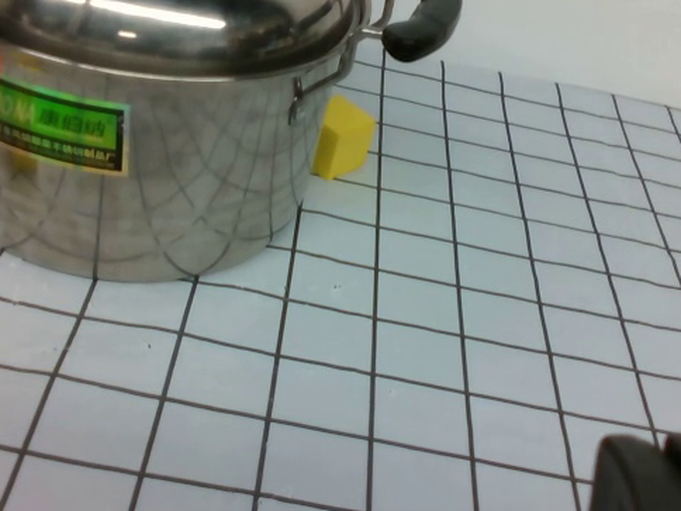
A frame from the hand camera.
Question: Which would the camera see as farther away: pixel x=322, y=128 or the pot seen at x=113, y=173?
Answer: Pixel x=322, y=128.

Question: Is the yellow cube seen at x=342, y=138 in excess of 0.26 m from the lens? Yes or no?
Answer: Yes.

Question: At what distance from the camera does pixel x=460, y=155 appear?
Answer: Roughly 0.641 m.

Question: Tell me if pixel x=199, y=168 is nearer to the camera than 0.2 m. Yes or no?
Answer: No.

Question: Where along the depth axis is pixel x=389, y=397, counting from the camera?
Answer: Roughly 0.445 m.

